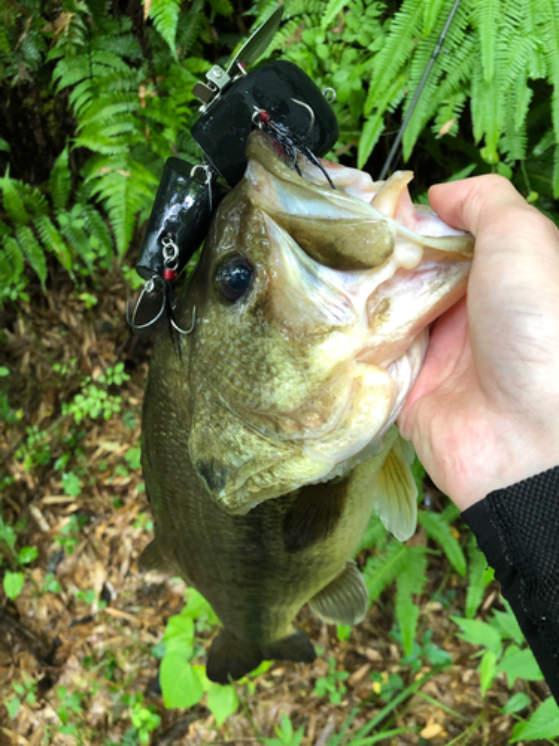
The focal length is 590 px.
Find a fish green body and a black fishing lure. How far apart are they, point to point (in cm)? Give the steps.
Fish green body: at (289, 402), depth ≈ 25.2 cm
Black fishing lure: at (227, 161), depth ≈ 25.7 cm
Offset across the image ≈ 10.8 cm
Depth offset = 25.7 − 25.2 = 0.5 cm
Total distance = √(offset across the image² + depth offset²) = √(10.8² + 0.5²) = 10.8 cm
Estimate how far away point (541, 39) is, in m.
0.31
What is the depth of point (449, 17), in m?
0.32
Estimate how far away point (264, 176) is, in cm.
23.8
